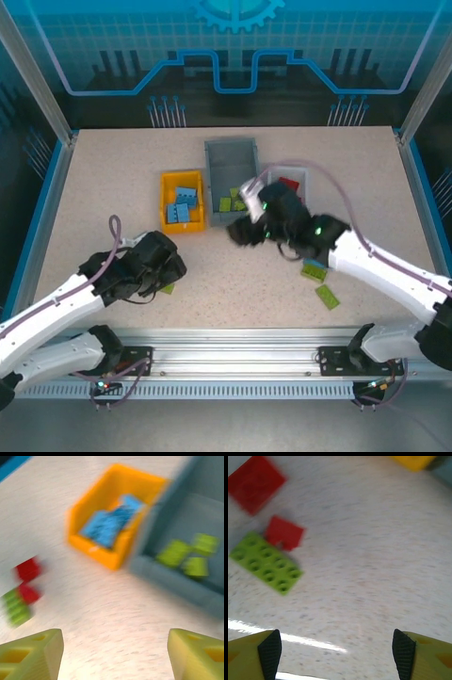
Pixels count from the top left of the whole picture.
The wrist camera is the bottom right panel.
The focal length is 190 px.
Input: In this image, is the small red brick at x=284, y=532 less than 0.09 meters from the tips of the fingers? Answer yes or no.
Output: No
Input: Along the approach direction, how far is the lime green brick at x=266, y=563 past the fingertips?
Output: 0.090 meters
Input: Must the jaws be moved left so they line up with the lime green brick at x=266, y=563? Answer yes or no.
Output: Yes
